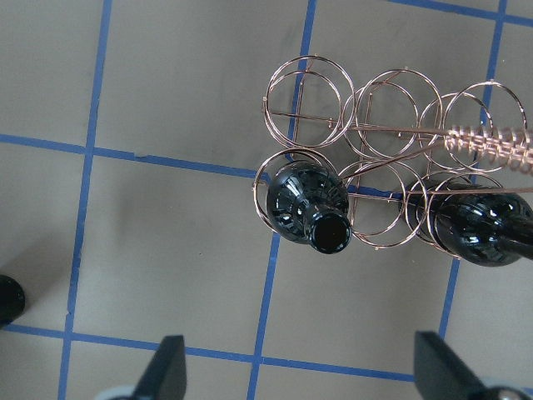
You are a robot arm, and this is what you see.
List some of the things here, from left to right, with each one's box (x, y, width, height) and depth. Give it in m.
1. dark glass bottle: [0, 275, 25, 53]; 0.468 m
2. dark glass bottle: [266, 161, 85, 93]; 0.296 m
3. dark glass bottle: [407, 182, 126, 85]; 0.319 m

